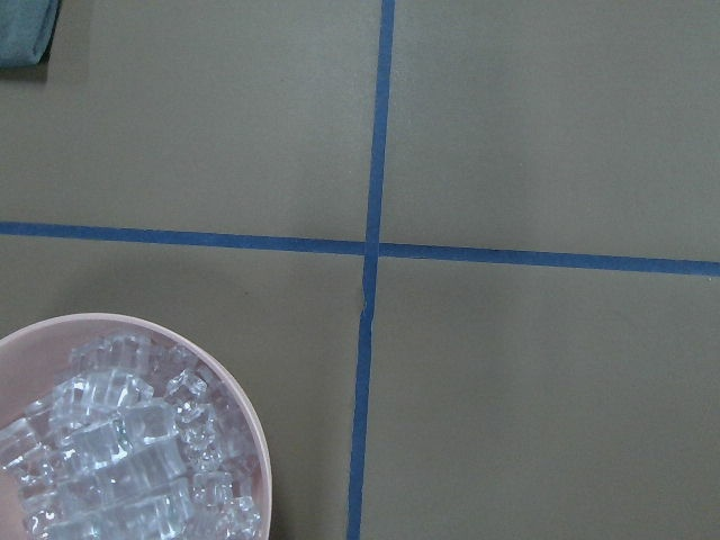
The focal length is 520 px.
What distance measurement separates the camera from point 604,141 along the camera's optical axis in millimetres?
385

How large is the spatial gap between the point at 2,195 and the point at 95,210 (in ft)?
0.248

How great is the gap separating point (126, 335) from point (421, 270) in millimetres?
202

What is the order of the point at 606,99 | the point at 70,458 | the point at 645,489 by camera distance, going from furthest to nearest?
the point at 606,99, the point at 645,489, the point at 70,458

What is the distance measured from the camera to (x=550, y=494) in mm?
360

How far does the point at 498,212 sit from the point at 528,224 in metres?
0.023

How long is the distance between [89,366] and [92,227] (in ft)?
0.399

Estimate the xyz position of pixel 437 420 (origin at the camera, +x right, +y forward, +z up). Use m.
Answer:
(0.054, 0.369, -0.108)

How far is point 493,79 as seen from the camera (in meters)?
0.394

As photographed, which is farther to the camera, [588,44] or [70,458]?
[588,44]

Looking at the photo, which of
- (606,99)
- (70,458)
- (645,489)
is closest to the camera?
(70,458)

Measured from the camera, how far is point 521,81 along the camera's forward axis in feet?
1.289

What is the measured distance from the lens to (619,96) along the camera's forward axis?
1.274ft

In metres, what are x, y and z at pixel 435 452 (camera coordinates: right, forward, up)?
(0.052, 0.366, -0.130)

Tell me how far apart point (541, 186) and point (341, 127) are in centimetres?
15.6

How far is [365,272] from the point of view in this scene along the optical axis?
38.2 cm

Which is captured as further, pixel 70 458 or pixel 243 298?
pixel 243 298

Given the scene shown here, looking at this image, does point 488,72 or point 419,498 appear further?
point 488,72

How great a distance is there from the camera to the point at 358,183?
0.390 meters

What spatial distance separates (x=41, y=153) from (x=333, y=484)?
335 millimetres

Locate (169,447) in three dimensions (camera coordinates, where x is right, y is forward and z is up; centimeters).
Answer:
(-11.7, 31.7, -10.9)

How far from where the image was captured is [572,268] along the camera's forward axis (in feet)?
1.234

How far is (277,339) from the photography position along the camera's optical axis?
0.379m
